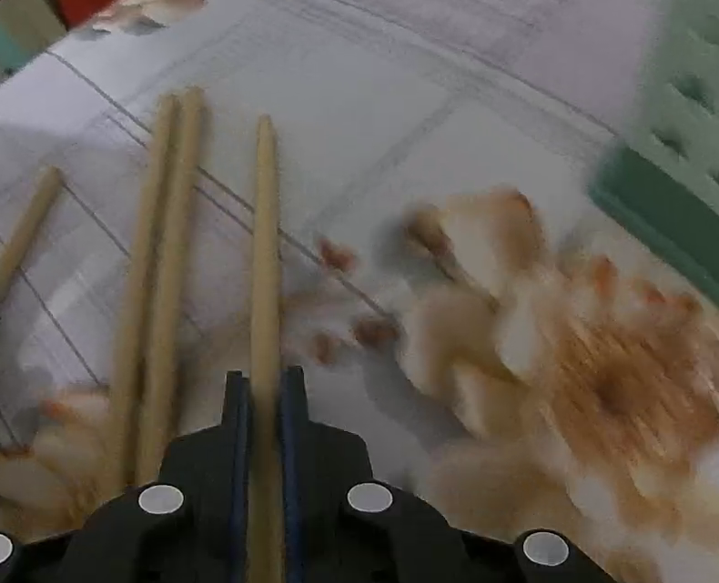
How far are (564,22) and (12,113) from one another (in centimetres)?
22.6

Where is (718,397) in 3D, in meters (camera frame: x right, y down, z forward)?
(0.093, 0.028, 0.121)

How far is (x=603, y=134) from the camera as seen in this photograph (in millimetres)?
164

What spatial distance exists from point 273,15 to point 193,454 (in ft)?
0.591

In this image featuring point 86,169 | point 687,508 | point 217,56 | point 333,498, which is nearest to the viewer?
point 333,498

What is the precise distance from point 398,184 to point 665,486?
10.8 centimetres

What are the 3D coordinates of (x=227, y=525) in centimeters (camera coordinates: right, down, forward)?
(-1.8, 3.4, 7.4)

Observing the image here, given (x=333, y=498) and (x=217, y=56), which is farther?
(x=217, y=56)

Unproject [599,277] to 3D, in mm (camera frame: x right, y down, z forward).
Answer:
(64, -3, 140)

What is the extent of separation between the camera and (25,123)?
0.182 metres

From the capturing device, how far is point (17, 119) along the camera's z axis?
18.4 cm

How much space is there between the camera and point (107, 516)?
0.227 ft

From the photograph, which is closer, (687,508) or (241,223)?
(687,508)

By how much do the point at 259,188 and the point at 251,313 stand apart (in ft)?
0.130

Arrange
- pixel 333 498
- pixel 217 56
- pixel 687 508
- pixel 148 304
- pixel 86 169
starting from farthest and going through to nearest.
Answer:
pixel 217 56 → pixel 86 169 → pixel 148 304 → pixel 687 508 → pixel 333 498

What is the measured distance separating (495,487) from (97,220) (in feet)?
0.441

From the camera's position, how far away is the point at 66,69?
0.196 m

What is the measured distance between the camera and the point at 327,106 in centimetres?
17.5

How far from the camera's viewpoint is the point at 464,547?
7.6cm

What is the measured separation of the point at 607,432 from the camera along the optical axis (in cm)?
12.0

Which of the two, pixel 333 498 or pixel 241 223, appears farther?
pixel 241 223

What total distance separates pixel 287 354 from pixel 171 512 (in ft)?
0.212

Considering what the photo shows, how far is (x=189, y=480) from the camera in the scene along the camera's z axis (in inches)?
3.30
